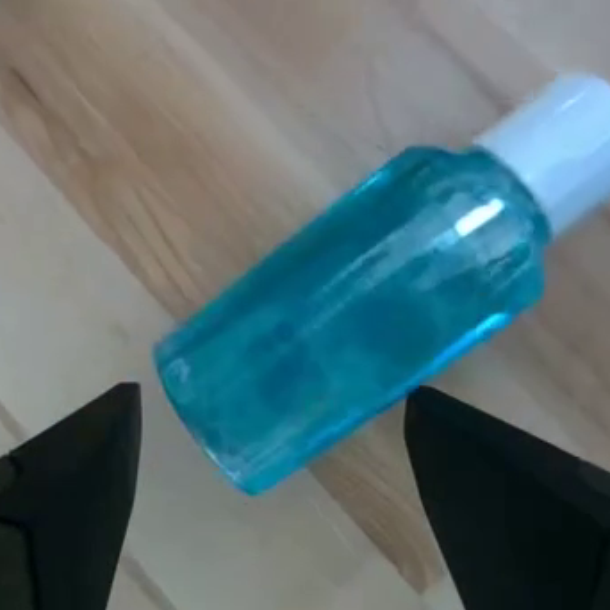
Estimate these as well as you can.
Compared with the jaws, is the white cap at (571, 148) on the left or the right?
right

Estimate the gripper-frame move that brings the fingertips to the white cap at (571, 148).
right: 2.0 inches / up: 1.8 inches / forward: 0.3 inches

